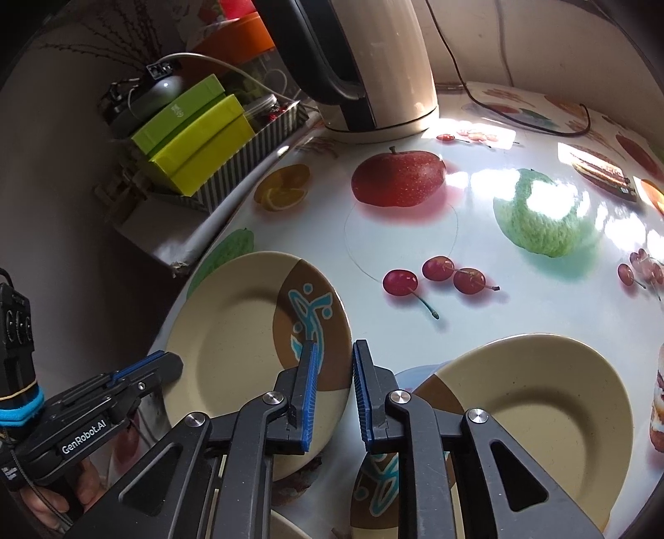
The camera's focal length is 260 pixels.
How far is the surface at 420,391 from where the picture was taken? (in m) A rough figure will do.
0.10m.

How far is the surface at 344,264 from where the picture was taken? (in m) A rough figure will do.
0.17m.

How far is the surface at 200,151 from where the picture was taken? (in m) A rough figure will do.
0.28m.

How far is the surface at 222,450 from where the picture was taken? (in m) A rough figure will do.
0.06m.

How far is the surface at 429,177 from where the picture was taken? (in m) A rough figure will do.
0.18m.

How far is the surface at 484,349 from where the picture was taken? (in m) A rough figure will do.
0.09m.

